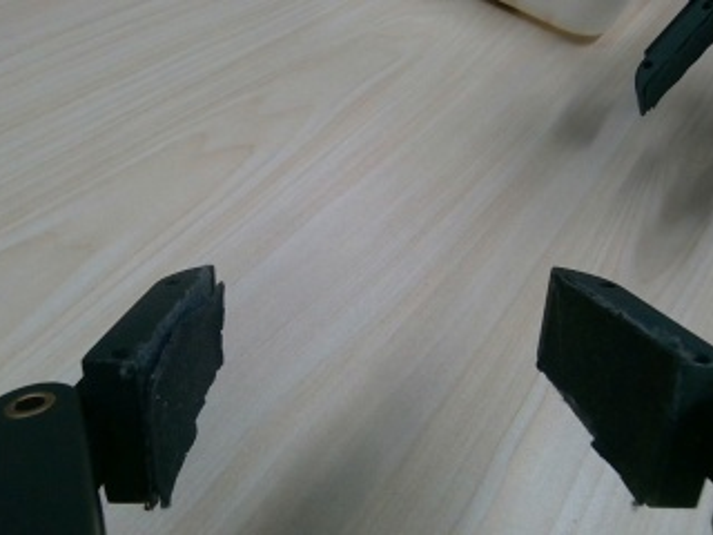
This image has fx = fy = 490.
> how far pixel (x=558, y=446) from pixel (x=206, y=59)
[centimeters]
Close to 24.3 cm.
> Is pixel (x=689, y=351) less than 5 cm from the camera?
Nope
> distance camera pixel (x=420, y=56)
[centimeters]
Around 27.8 cm.
> Depth-wise, pixel (x=121, y=241) or pixel (x=206, y=59): which comes first?
Pixel (x=121, y=241), I think.
> From this vantage point, how far off is pixel (x=551, y=117) in centimeters?
That's 26.1 cm.
> From where this photo was taken, how far away is pixel (x=558, y=446) in centimeters?
Roughly 15.9 cm from the viewpoint.
> Are the camera and pixel (x=199, y=455) separated by more than 7 cm?
Yep
